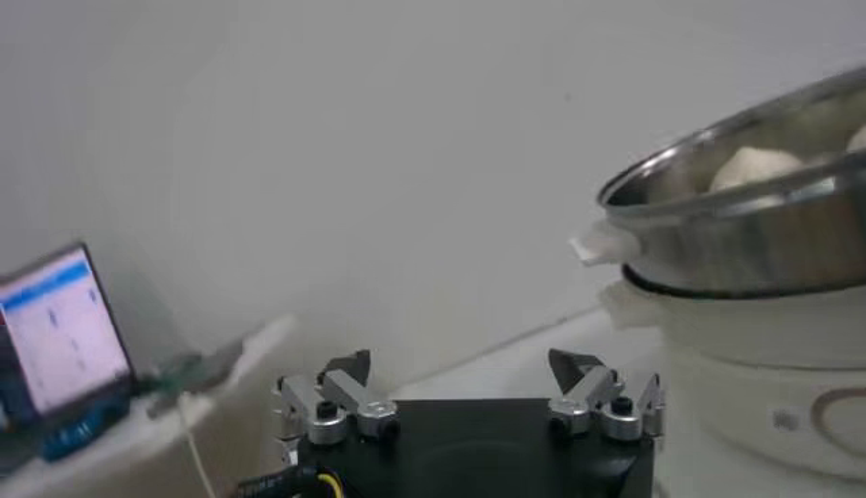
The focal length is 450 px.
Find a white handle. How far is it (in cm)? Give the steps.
Position in the image: (609, 244)
Endpoints: (582, 260), (628, 231)
Apparent span = sqrt((628 - 582)**2 + (260 - 231)**2) = 54 px
Physical span ~ 4.1 cm
Depth = focal length * physical span / apparent span = 450 * 4.1 / 54 = 34.2 cm
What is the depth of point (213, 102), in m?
0.713
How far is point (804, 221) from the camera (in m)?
0.238
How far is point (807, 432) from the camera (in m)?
0.287
